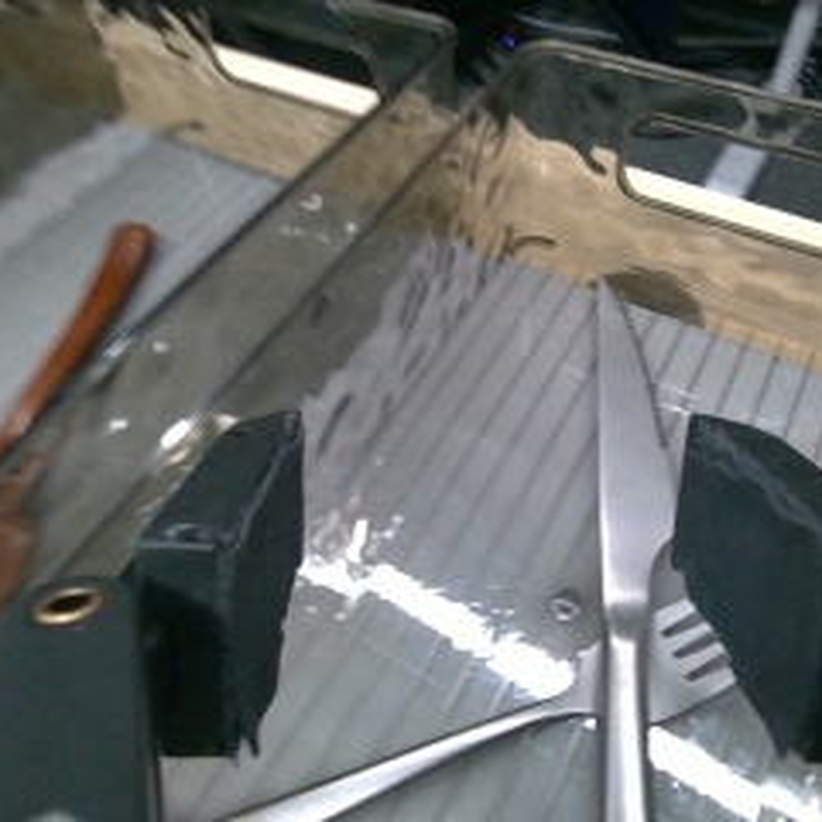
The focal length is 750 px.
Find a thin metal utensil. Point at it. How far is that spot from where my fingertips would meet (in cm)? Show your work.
Where the fingertips would meet: pixel (476, 454), depth ≈ 11.2 cm
Thin metal utensil: pixel (638, 481), depth ≈ 21.8 cm
Forward = object depth − fingertip depth = 21.8 − 11.2 = 10.6 cm
Right of the fingertips ≈ 5.6 cm
Down from the fingertips ≈ 1.4 cm
Distance = √(forward² + right² + down²) = √(10.6² + 5.6² + 1.4²) = 12.1 cm
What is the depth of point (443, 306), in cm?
24.2
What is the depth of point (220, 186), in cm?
31.2
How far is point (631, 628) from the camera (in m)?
0.19
